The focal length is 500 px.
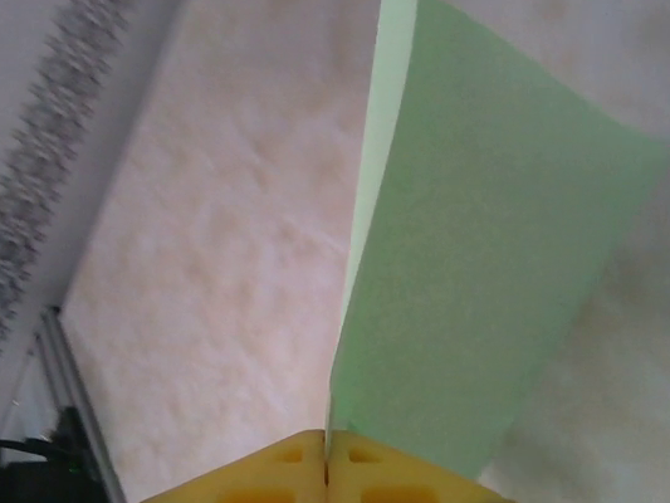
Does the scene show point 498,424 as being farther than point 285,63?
No

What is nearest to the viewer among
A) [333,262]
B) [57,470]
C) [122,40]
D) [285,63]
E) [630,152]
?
[630,152]

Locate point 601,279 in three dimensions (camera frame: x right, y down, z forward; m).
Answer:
(0.101, 0.011, 0.189)

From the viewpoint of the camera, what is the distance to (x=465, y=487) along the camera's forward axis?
0.068 m

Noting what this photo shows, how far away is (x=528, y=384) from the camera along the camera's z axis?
0.192 m

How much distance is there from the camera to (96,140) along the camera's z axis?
643 millimetres

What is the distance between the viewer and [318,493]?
0.066 m

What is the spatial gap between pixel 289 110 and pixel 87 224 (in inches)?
17.24

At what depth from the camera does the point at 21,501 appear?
0.393 metres

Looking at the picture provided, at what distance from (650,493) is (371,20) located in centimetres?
29.4

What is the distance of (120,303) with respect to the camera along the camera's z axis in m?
0.499

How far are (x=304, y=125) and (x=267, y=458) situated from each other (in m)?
0.299

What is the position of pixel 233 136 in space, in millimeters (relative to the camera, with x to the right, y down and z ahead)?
(-86, -97, 419)

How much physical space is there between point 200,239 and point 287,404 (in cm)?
18.0

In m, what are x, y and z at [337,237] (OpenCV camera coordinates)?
(0.001, -0.008, 0.297)

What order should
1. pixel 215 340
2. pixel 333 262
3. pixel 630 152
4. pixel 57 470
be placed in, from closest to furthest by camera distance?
pixel 630 152 < pixel 333 262 < pixel 215 340 < pixel 57 470

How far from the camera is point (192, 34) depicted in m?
0.540

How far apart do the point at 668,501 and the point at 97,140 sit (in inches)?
26.84

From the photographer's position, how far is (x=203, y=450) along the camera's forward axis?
0.337 m

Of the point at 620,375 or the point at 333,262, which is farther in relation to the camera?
the point at 333,262

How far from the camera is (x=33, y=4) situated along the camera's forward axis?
55.9 cm

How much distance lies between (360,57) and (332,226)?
0.115 m

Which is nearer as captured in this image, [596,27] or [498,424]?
[498,424]
